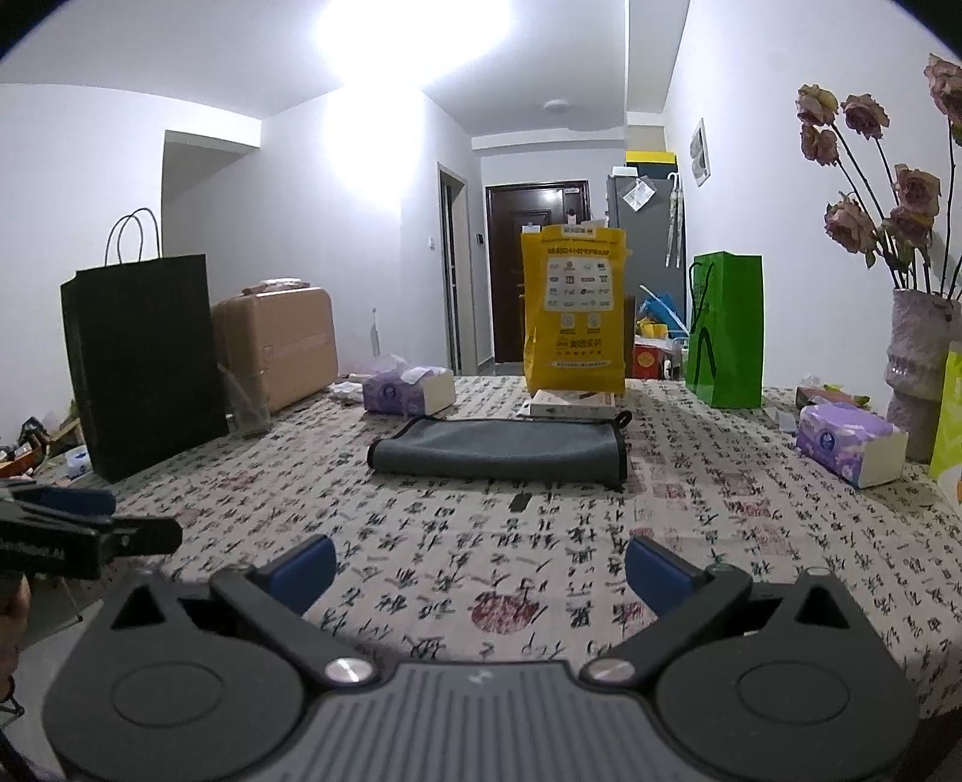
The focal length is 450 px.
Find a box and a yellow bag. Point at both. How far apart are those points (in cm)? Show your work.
Box: pixel (415, 389), depth ≈ 70.1 cm
Yellow bag: pixel (572, 264), depth ≈ 69.0 cm
Difference across the image ≈ 32.8 cm
Depth difference = 70.1 - 69.0 = 1.1 cm
Total distance = √(difference across the image² + depth difference²) = √(32.8² + 1.1²) = 32.8 cm
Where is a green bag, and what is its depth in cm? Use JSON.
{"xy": [723, 373], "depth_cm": 66.9}
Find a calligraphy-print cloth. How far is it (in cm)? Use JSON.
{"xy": [479, 571], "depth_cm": 32.5}
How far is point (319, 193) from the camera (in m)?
2.90
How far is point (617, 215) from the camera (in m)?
2.88
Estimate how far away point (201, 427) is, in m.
0.64
